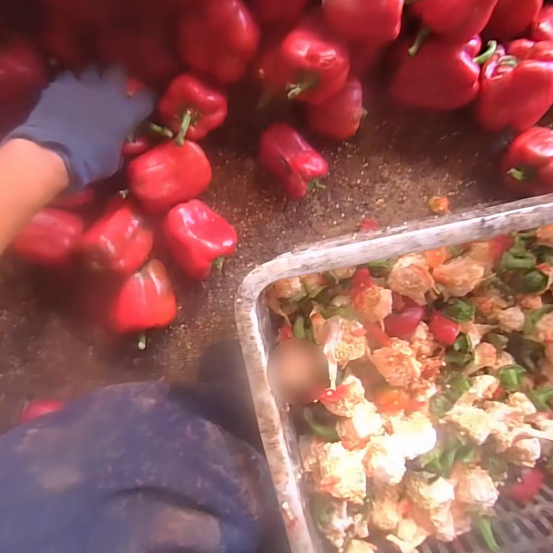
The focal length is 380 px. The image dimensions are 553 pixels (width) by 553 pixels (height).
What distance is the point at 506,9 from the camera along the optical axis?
0.45 metres

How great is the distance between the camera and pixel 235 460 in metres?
0.32

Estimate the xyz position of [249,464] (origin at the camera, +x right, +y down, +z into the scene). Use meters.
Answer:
(-0.023, 0.164, 0.339)

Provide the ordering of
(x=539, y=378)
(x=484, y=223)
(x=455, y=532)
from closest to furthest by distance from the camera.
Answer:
(x=484, y=223) < (x=455, y=532) < (x=539, y=378)

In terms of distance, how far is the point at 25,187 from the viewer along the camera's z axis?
0.34 meters

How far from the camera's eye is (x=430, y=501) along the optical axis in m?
0.39

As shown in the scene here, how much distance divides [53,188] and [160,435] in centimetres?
25.8

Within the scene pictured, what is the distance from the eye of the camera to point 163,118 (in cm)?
47.0

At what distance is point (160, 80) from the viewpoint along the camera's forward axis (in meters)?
0.50

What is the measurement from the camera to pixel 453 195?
21.59 inches

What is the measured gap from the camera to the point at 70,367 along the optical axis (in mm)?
599

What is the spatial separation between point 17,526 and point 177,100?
1.397 ft

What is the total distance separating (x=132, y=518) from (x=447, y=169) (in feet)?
1.82

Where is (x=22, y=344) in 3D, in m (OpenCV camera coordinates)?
(-0.390, 0.102, 0.598)

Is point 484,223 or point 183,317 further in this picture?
point 183,317

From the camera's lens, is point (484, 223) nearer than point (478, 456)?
Yes

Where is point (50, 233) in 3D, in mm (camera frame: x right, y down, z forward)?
(-295, -58, 499)

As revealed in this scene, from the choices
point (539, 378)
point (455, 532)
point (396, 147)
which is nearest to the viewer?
point (455, 532)

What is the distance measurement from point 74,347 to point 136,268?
19.6 cm

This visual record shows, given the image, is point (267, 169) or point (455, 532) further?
point (267, 169)

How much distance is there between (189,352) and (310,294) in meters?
0.26

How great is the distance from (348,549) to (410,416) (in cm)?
15.3

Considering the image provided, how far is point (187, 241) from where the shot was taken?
50.1 centimetres
